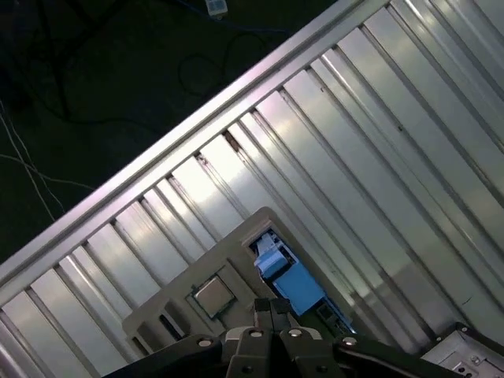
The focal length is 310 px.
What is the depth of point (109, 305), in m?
0.346
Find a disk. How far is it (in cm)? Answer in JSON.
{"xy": [290, 282], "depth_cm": 19.0}
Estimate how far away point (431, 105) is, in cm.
35.9
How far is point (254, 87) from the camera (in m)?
0.359
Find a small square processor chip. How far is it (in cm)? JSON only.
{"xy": [213, 295], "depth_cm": 32.9}
